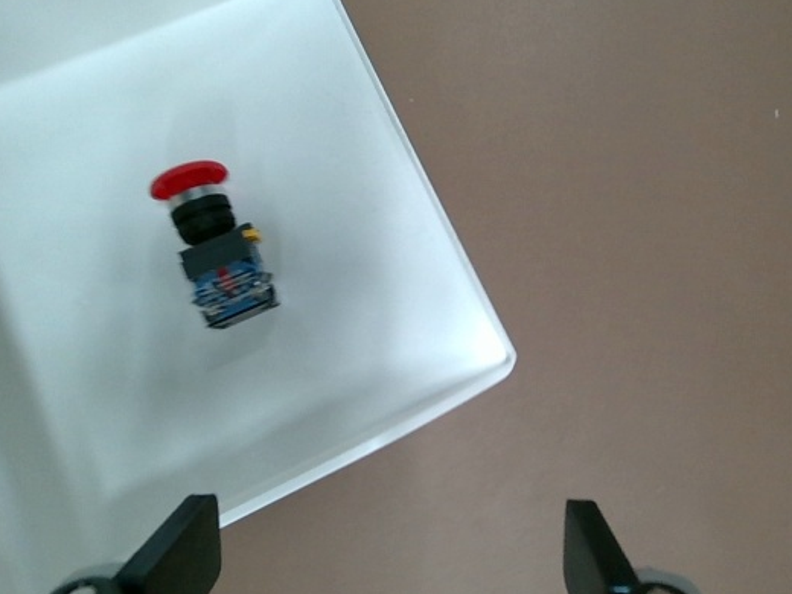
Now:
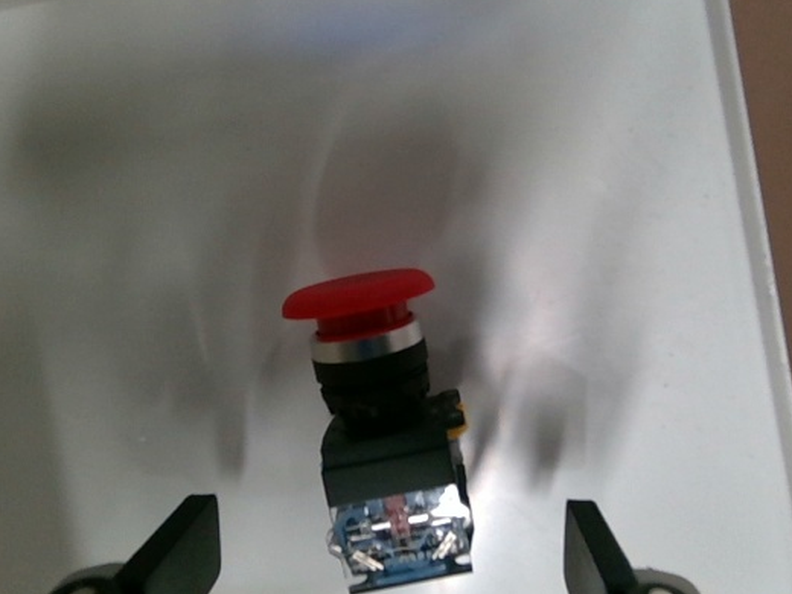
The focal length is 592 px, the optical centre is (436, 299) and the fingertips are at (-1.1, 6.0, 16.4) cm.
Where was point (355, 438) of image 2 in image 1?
[196, 243]
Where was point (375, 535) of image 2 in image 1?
[215, 290]
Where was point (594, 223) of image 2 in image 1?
[315, 136]
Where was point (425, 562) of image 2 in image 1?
[245, 300]
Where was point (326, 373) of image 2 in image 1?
[175, 213]
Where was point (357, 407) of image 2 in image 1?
[193, 225]
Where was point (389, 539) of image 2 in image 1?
[222, 291]
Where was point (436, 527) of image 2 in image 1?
[248, 280]
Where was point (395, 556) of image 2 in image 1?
[228, 300]
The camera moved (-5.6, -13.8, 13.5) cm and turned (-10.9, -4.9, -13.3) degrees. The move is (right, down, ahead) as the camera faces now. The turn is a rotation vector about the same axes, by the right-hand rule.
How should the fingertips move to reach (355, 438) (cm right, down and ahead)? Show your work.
Match in image 1: (196, 243)
Lens distortion: small
Without the rotation = (196, 243) rotated by (10.9, 4.9, 13.3) degrees = (276, 81)
Disparity in y = 81 - 438 = -357 px
Pixels from centre = 81 - 299 = -218 px
Depth = (focal length × move down - pixels from centre × move ahead) / disparity = (592 × (-13.8) - (-218) × 13.5) / (-357) = (-8169.6 - (-2943)) / (-357) = -5226.6 / (-357) = 14.6 cm
Right of the camera = (x - centre x) × depth / focal length = (355 - 436) × 14.6 / 592 = -2.0 cm
Down from the camera = (y - centre y) × depth / focal length = (438 - 299) × 14.6 / 592 = 3.4 cm
Offset = (right, down, depth) - fingertips = (-2.0, 3.4, 14.6) - (-1.1, 6.0, 16.4) = (-0.9, -2.6, -1.8) cm
Between the fingers? no
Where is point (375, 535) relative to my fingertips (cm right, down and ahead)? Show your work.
Match in image 1: (215, 290)
Lens distortion: small
Without the rotation = (215, 290) rotated by (10.9, 4.9, 13.3) degrees = (286, 133)
Disparity in y = 133 - 535 = -402 px
Pixels from centre = 133 - 299 = -166 px
Depth = (focal length × move down - pixels from centre × move ahead) / disparity = (592 × (-13.8) - (-166) × 13.5) / (-402) = (-8169.6 - (-2241)) / (-402) = -5928.6 / (-402) = 14.7 cm
Right of the camera = (x - centre x) × depth / focal length = (375 - 436) × 14.7 / 592 = -1.5 cm
Down from the camera = (y - centre y) × depth / focal length = (535 - 299) × 14.7 / 592 = 5.9 cm
Offset = (right, down, depth) - fingertips = (-1.5, 5.9, 14.7) - (-1.1, 6.0, 16.4) = (-0.4, -0.1, -1.7) cm
Between the fingers? yes
